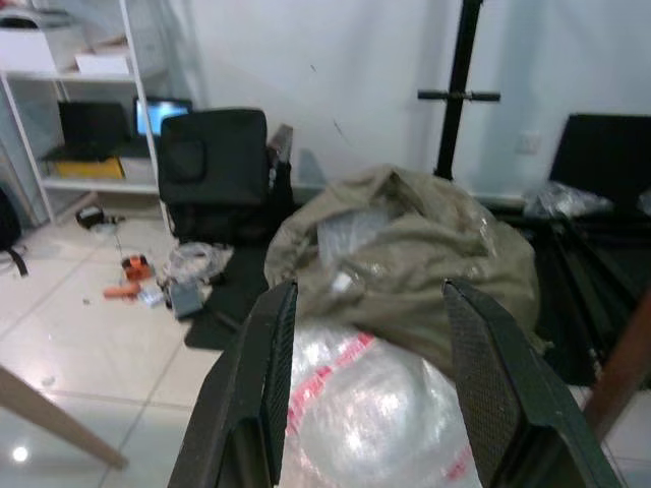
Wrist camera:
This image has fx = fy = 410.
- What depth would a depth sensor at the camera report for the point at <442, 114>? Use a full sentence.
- The camera is separated from the point at <442, 114> by 147.5 cm.
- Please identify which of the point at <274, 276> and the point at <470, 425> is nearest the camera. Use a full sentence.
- Looking at the point at <274, 276> and the point at <470, 425>, the camera sits closer to the point at <470, 425>.
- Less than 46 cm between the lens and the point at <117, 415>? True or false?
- false
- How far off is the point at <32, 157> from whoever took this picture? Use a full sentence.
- The point at <32, 157> sits 145.3 cm from the camera.
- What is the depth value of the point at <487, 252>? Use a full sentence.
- Along the camera's viewing axis, the point at <487, 252> is 88.7 cm out.
